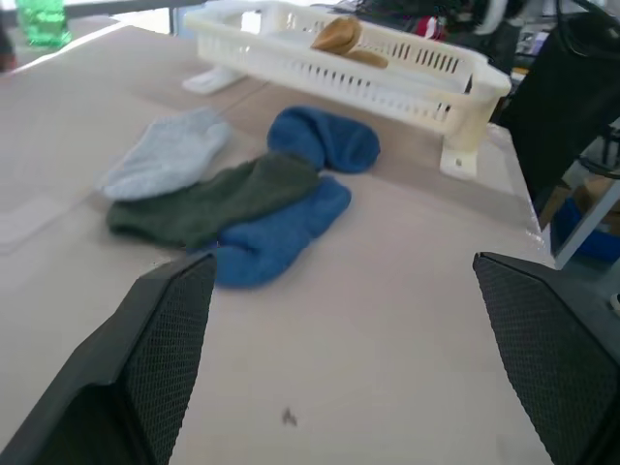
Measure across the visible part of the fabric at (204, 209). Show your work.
Real size ~ 16.5 cm
Endpoints: (129, 234), (316, 174)
Apparent size = sqrt((316 - 129)**2 + (234 - 174)**2) = 196 px
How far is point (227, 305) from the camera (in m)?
0.238
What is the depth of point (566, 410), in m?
0.066
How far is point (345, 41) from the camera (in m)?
0.452
